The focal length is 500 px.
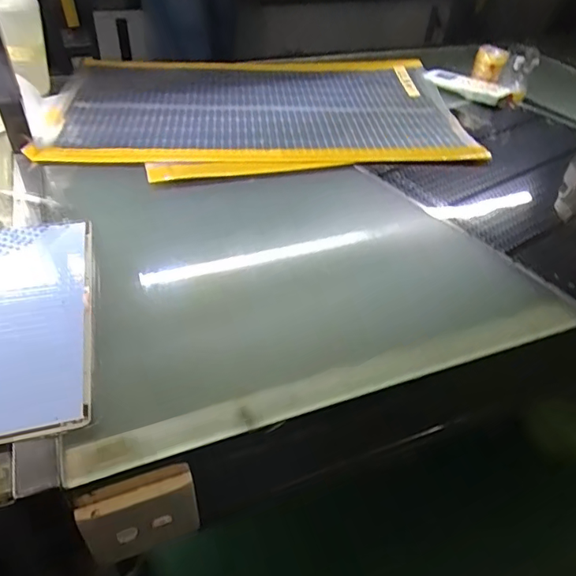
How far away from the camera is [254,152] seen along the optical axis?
26.78 inches

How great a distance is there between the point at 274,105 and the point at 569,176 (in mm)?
635

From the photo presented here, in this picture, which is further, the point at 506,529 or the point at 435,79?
the point at 506,529

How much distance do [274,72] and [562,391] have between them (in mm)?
1014

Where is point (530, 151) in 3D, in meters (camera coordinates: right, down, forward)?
(0.461, -0.260, 0.941)

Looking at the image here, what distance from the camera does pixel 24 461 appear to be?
0.346 metres

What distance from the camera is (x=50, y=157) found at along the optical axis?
0.655m

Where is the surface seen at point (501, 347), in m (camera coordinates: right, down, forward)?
(0.194, 0.054, 0.451)

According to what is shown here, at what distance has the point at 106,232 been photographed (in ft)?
2.385

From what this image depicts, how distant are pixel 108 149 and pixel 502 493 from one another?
124.8 cm

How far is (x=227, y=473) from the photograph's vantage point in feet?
1.405

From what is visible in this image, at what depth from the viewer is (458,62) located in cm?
101.0

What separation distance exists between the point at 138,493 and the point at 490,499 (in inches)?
47.33

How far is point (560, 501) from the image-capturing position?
125.8 cm

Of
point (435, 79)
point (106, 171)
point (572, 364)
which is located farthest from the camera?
point (572, 364)

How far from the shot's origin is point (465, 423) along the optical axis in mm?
1297

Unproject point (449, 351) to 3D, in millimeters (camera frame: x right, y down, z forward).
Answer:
(146, 58, 449)

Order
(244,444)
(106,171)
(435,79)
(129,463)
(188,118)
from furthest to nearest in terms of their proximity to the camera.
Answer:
1. (435,79)
2. (188,118)
3. (106,171)
4. (244,444)
5. (129,463)

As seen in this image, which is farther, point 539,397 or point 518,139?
point 539,397

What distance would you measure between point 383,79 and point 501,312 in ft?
1.896

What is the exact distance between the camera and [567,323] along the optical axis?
18.88 inches

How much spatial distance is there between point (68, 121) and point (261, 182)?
1.008ft
